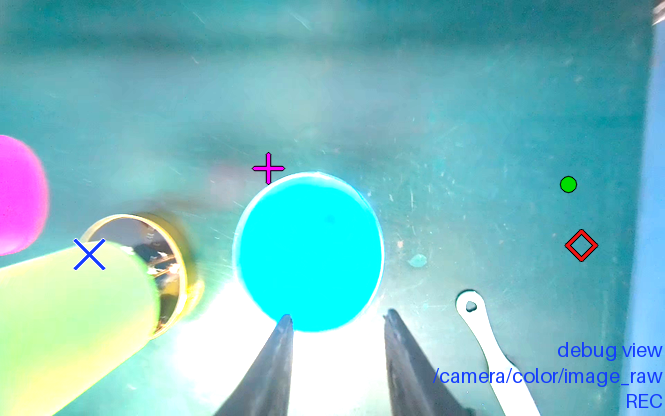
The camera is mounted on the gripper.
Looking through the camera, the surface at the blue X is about 0.15m away.
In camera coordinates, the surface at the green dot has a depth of 0.27m.
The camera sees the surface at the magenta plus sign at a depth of 0.30m.
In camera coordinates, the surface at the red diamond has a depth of 0.27m.
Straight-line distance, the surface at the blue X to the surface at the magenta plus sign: 0.18m.
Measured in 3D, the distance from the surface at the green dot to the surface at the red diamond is 0.07m.
